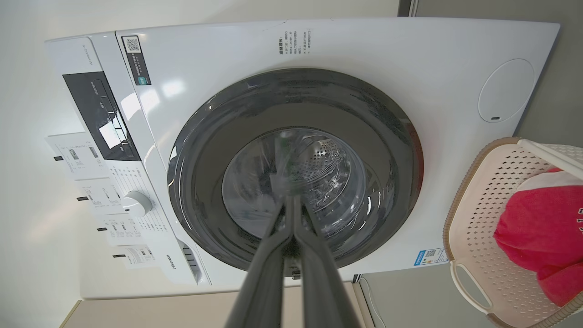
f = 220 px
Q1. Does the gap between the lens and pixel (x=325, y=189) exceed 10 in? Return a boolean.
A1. True

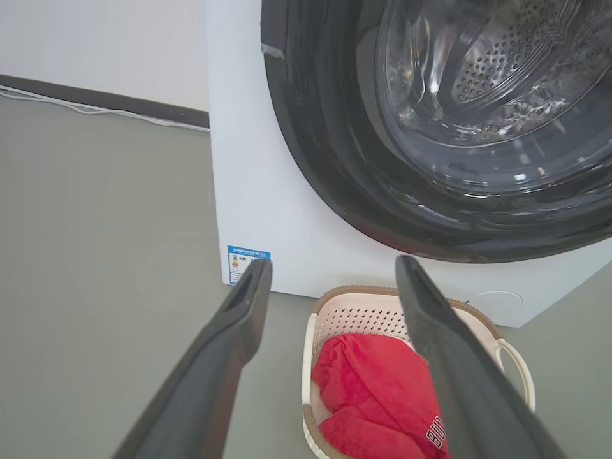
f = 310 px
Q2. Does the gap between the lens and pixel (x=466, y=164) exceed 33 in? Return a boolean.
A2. False

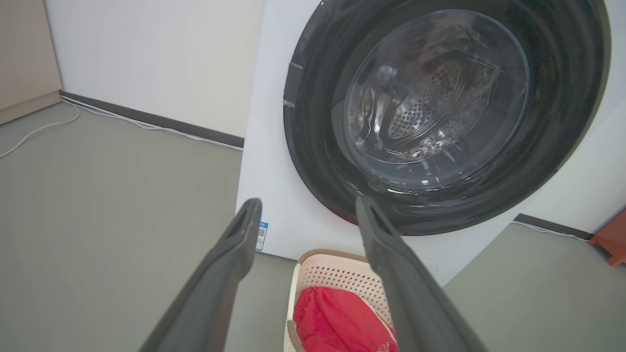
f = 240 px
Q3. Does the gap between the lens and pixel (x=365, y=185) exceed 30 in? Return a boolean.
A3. False

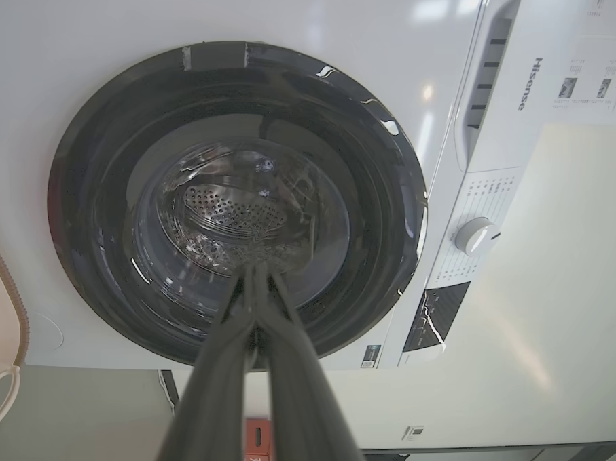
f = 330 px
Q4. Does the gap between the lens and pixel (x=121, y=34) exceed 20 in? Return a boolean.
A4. False

